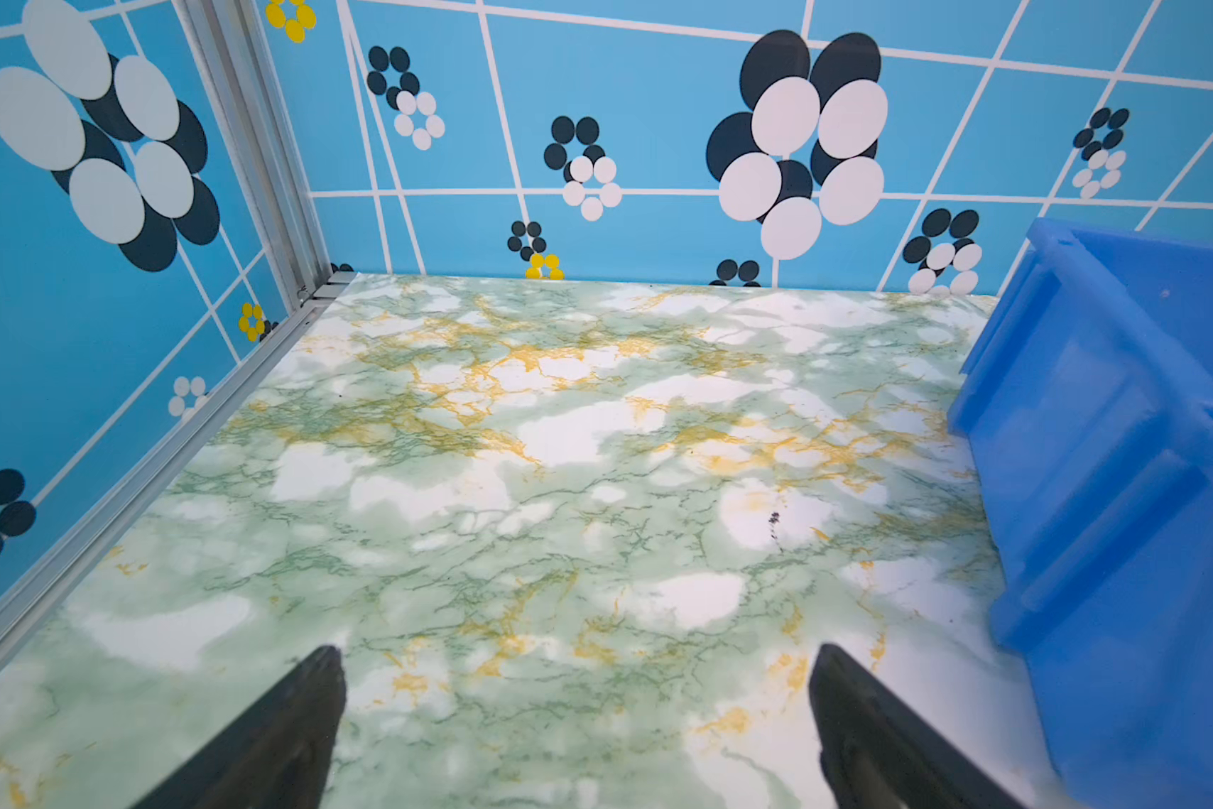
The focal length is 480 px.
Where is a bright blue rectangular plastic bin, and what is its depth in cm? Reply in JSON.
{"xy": [1091, 403], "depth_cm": 18.3}
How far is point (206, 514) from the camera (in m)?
0.246
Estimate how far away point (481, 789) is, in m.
0.162
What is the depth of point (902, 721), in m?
0.071
